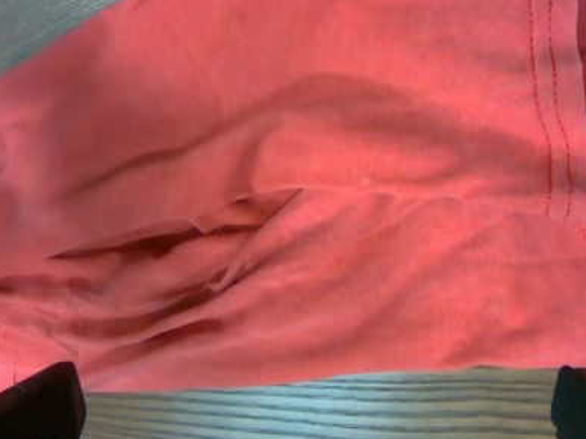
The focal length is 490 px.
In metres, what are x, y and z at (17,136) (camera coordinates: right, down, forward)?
(-0.172, -0.052, 0.318)

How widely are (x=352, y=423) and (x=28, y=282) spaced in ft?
0.735

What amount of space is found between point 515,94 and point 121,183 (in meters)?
0.204

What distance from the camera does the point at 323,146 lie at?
213 mm

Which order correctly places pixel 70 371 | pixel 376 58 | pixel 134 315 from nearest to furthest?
1. pixel 70 371
2. pixel 376 58
3. pixel 134 315

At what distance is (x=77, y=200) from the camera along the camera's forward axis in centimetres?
29.4

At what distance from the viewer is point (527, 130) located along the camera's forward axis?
17.8cm

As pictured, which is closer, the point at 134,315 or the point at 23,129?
the point at 134,315

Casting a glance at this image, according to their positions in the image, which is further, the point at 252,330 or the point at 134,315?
the point at 134,315

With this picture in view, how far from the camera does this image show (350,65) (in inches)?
8.06

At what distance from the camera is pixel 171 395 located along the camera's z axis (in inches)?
12.77

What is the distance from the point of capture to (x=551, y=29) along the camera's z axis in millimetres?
164

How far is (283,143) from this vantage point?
0.223 meters

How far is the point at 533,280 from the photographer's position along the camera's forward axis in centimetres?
19.0

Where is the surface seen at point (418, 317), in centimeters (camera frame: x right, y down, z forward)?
(5.7, 4.4, 21.9)

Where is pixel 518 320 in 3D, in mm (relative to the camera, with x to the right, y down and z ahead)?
(93, 42, 197)

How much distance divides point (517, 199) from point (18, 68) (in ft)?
0.962

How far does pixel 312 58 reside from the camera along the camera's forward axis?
0.693ft

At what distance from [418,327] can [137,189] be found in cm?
16.2

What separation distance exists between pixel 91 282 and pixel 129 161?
7.9 centimetres

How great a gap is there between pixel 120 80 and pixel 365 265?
0.162 meters

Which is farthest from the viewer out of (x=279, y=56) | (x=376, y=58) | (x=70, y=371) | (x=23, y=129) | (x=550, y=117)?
(x=23, y=129)

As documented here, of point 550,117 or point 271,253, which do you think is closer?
point 550,117
